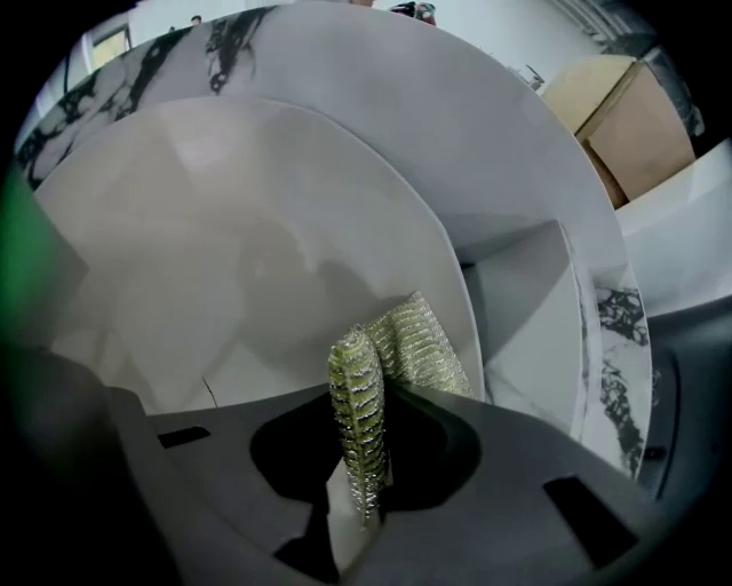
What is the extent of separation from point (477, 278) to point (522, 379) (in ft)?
0.346

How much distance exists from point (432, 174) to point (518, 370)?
140mm

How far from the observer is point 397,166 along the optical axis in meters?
0.112

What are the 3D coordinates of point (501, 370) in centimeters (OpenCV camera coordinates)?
(8.2, 4.6, 8.8)

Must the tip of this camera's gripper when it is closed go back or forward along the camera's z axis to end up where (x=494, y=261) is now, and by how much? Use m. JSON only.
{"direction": "forward", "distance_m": 0.032}

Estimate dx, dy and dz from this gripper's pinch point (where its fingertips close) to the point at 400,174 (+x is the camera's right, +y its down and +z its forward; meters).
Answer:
(0.031, -0.146, 0.010)

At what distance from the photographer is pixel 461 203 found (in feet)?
0.384

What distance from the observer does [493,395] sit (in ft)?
0.277

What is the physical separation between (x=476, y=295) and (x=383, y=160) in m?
0.137

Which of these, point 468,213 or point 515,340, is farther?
point 468,213

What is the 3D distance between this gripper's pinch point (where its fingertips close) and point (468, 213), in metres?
0.149

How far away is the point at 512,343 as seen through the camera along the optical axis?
89 mm

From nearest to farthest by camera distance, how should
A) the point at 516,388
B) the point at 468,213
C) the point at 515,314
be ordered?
the point at 516,388, the point at 515,314, the point at 468,213

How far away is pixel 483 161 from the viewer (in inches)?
3.27

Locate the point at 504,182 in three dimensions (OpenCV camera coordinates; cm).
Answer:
(9.1, -7.6, 8.7)

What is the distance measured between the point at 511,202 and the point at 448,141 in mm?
61

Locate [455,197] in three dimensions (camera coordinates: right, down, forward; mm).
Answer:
(66, -75, 115)

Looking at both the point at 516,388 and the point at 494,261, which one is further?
the point at 494,261

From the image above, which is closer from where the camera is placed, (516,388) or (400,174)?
(516,388)

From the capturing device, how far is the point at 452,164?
0.310 feet

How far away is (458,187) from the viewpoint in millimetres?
107

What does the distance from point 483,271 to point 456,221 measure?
0.056 m

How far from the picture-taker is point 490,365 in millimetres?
98

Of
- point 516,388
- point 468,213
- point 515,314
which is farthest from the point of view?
point 468,213

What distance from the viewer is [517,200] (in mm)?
92
